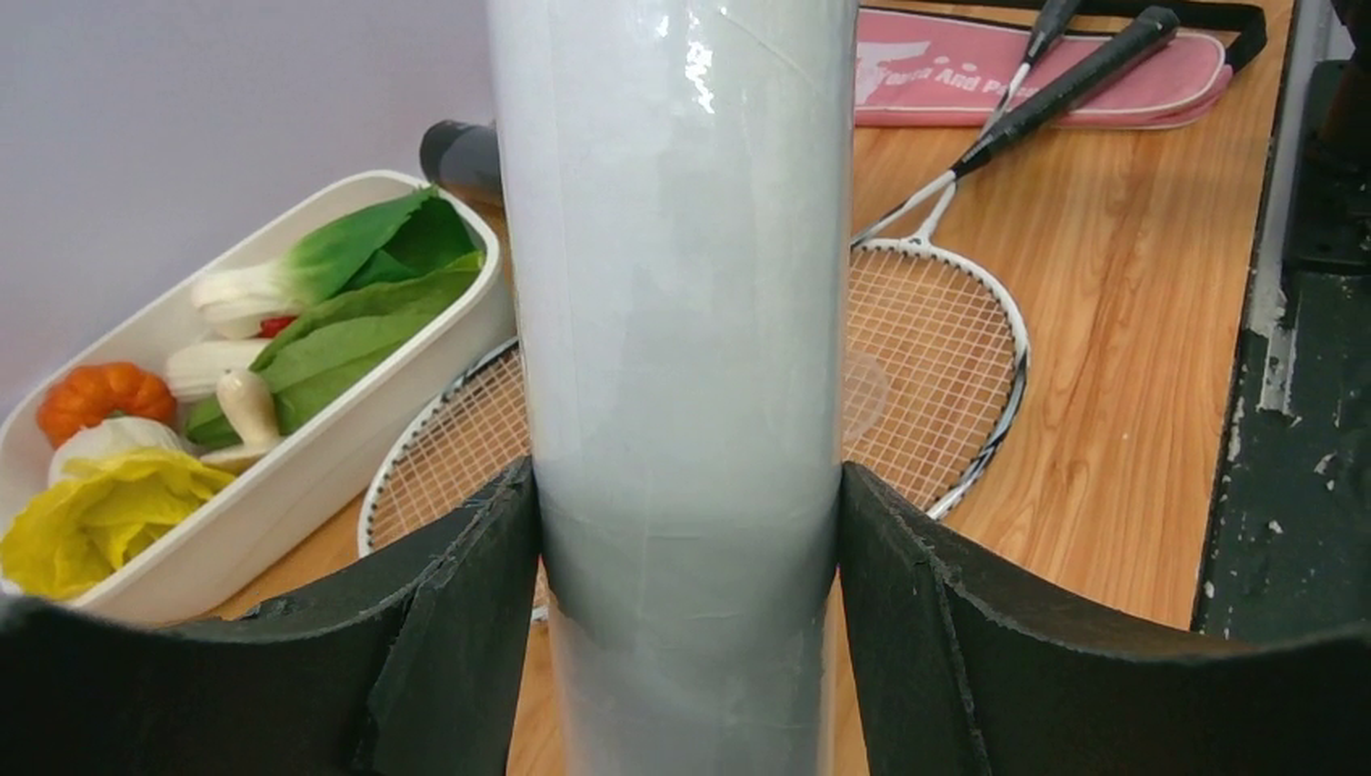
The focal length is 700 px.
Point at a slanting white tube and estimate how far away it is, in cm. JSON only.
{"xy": [673, 101], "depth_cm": 9.2}
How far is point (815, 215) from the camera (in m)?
0.105
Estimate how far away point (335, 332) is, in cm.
47.5
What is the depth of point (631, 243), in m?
0.099
